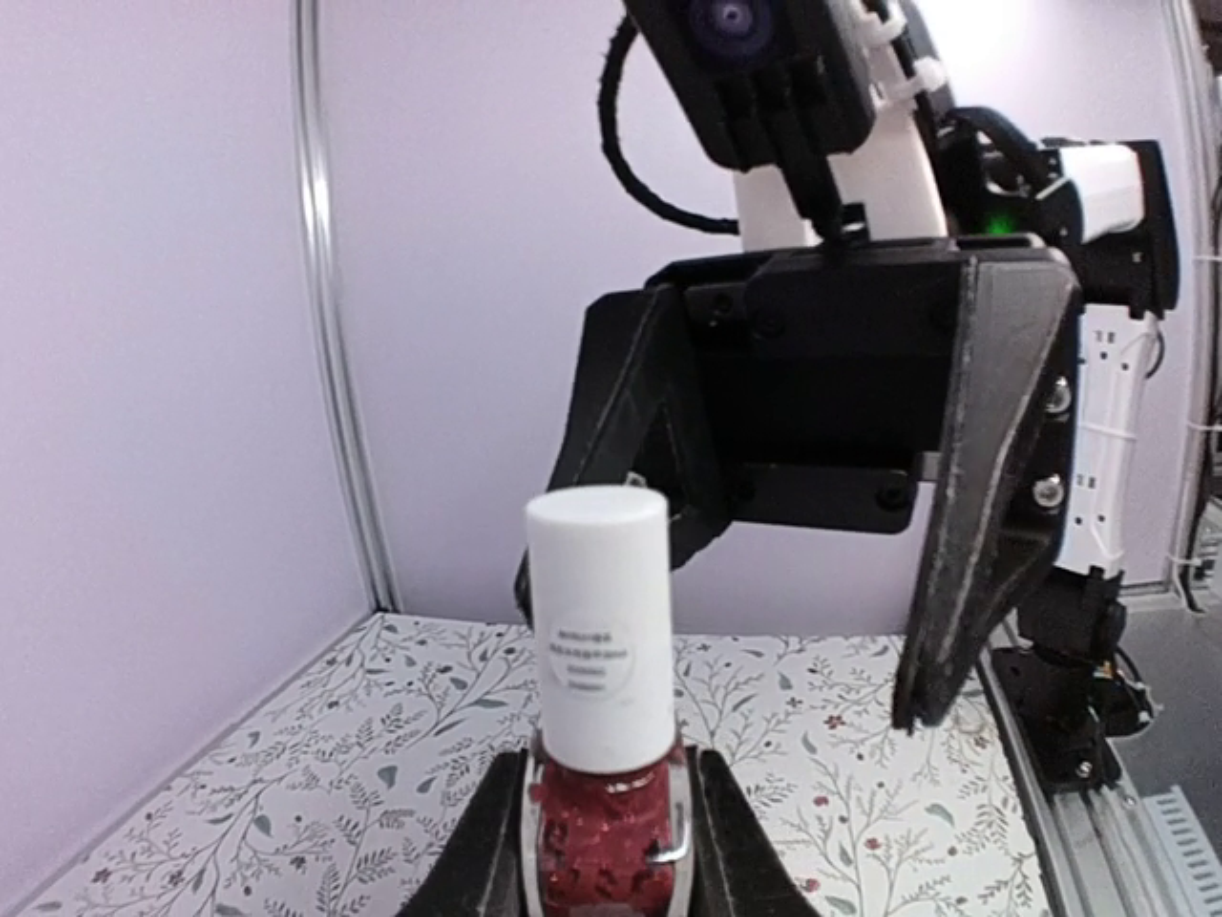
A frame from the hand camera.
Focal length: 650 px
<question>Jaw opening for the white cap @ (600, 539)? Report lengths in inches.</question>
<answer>Something like 0.6 inches.</answer>
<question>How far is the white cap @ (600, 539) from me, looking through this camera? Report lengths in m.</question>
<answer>Its depth is about 0.063 metres.</answer>
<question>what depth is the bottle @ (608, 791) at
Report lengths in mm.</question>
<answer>Close to 66 millimetres.</answer>
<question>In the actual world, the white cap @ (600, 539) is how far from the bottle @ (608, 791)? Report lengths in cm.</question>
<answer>It's about 3.0 centimetres.</answer>
